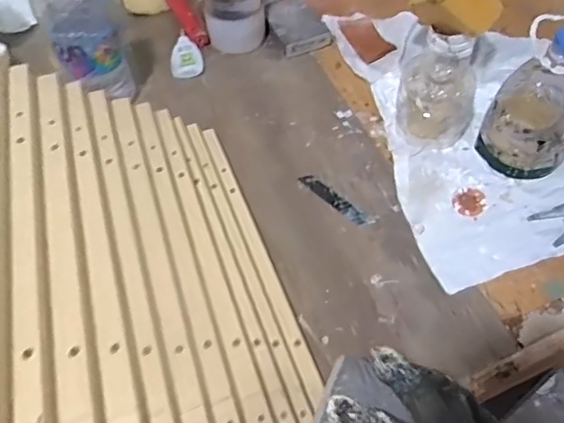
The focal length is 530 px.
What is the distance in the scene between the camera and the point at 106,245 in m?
0.437

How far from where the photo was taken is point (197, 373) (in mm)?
405

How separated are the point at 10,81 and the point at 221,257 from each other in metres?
0.240

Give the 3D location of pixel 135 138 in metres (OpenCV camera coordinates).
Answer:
(-0.142, -0.072, 0.545)

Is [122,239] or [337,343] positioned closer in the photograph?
[122,239]

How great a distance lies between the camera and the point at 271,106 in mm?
684

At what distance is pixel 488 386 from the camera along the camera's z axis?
473 mm

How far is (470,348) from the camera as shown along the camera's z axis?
0.490 meters

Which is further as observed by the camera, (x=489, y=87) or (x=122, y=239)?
(x=489, y=87)

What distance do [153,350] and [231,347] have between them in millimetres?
66

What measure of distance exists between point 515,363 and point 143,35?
0.658 meters

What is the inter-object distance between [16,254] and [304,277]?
0.844 ft

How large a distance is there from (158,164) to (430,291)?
11.72 inches

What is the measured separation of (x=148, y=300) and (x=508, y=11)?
0.695 m

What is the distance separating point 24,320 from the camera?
362 millimetres

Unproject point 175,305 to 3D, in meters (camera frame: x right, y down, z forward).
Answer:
(-0.083, 0.075, 0.438)

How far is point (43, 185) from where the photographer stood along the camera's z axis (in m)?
0.445

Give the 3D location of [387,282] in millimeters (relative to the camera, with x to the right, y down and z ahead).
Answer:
(108, 72, 534)

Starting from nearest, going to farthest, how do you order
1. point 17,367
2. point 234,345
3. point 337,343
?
point 17,367 → point 234,345 → point 337,343

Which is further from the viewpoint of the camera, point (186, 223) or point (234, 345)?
point (186, 223)

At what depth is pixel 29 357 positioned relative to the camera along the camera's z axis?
13.80 inches

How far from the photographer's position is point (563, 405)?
1.231 metres

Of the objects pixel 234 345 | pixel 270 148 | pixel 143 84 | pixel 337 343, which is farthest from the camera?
pixel 143 84
